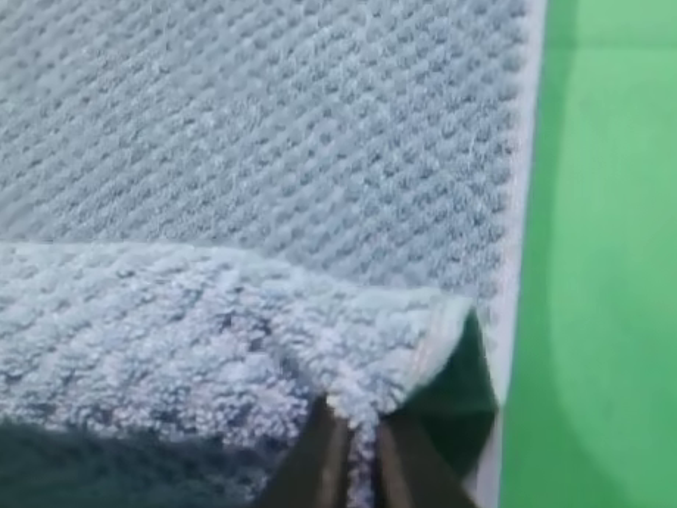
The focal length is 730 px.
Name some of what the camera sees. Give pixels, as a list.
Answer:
- towel (211, 69)

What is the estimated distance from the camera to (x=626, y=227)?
0.228 meters

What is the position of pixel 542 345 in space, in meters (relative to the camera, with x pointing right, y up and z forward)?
(0.064, -0.029, 0.228)

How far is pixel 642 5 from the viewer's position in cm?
23.8

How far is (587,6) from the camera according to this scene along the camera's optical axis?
242 millimetres

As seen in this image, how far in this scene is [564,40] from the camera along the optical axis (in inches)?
9.54

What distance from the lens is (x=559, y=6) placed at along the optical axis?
245 millimetres

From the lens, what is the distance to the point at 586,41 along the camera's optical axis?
0.789 feet

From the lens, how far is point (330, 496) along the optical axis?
0.088m

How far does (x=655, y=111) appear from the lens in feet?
0.760
